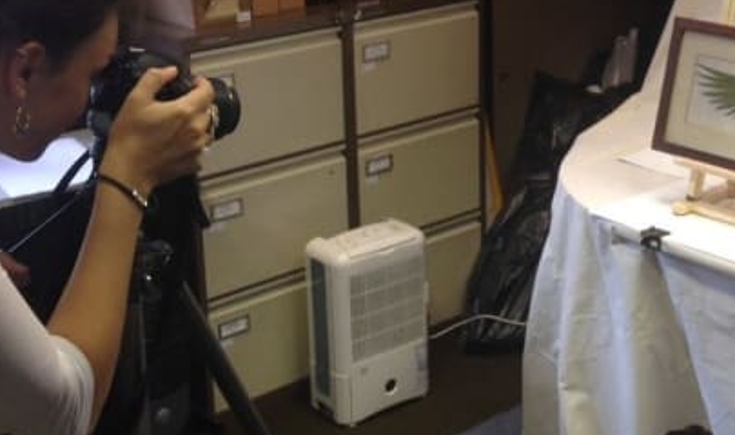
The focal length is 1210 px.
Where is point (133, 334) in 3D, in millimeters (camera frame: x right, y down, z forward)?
(-291, 147, 1555)

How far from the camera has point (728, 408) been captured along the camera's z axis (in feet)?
6.87

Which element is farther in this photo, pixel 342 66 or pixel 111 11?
pixel 342 66

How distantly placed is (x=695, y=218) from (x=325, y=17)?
1.08 metres

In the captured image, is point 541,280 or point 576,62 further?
point 576,62

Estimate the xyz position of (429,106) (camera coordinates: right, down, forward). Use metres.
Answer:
(0.16, -0.29, 3.11)

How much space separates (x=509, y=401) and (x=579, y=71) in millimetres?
1082

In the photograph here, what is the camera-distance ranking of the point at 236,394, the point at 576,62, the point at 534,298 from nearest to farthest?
the point at 236,394 < the point at 534,298 < the point at 576,62

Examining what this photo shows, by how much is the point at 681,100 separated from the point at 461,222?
47.9 inches

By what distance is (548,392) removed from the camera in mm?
2516

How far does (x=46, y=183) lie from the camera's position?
7.93 feet

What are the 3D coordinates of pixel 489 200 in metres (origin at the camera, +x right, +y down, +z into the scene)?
(0.34, -0.05, 3.36)

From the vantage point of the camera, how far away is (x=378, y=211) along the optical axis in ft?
10.1

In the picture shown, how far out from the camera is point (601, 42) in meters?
3.52

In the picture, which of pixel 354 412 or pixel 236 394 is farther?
pixel 354 412

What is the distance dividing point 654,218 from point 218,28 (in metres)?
1.11

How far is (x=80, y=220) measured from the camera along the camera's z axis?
87.9 inches

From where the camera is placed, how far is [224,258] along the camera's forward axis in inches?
111

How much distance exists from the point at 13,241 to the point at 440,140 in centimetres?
109

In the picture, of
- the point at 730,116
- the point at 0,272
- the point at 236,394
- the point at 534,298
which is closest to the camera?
the point at 0,272

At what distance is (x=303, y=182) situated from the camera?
2.92 meters

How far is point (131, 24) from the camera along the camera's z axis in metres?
2.82

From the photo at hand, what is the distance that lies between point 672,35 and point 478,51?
104cm
